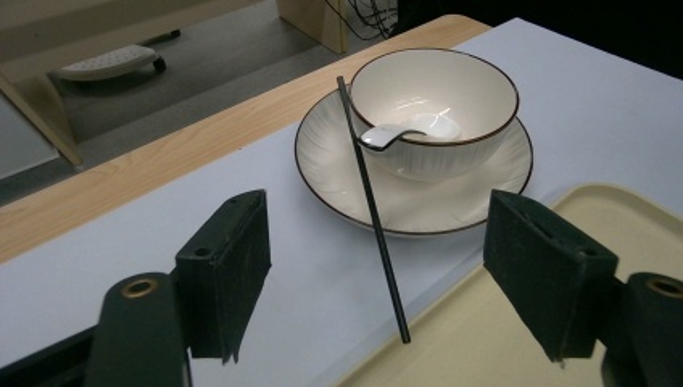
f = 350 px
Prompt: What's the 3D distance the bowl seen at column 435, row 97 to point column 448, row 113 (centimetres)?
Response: 1.7

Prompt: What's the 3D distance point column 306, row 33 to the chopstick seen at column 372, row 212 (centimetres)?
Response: 169.7

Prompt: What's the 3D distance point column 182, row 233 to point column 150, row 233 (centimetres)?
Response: 2.6

